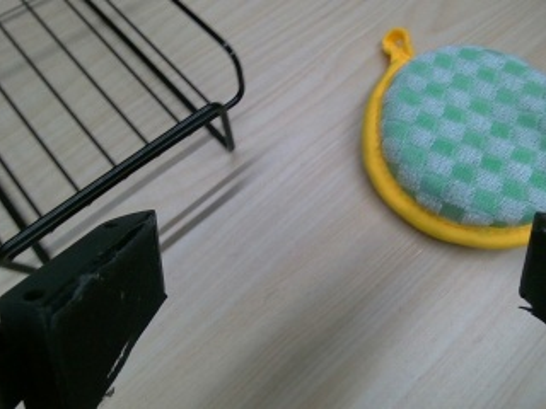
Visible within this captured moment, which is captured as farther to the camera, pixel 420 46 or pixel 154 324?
pixel 420 46

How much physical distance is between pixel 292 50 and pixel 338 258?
138 millimetres

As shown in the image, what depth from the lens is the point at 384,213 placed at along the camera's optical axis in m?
0.192

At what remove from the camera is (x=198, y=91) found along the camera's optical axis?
0.743 ft

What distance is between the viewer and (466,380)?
0.159 m

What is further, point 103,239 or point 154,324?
point 154,324

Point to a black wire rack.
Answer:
[99,109]

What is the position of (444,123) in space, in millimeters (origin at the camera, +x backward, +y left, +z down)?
(-179, -86, -41)

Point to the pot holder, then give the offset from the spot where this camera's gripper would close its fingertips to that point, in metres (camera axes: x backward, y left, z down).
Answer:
(482, 147), offset (-0.060, -0.082, -0.036)

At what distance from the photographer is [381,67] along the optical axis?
22.9 cm

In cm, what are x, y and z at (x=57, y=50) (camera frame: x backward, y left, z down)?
(-24.6, 13.5, -9.7)

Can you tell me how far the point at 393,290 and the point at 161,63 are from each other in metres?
0.192

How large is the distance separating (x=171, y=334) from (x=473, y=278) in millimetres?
148

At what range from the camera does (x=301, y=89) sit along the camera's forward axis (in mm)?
225

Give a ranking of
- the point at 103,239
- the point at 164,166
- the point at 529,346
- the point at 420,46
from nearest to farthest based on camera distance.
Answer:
the point at 103,239 → the point at 529,346 → the point at 164,166 → the point at 420,46

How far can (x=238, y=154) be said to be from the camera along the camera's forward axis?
210 millimetres

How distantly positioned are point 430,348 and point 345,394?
0.147 feet

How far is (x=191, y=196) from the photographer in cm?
20.1

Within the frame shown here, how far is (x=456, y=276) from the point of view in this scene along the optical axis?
0.177 metres
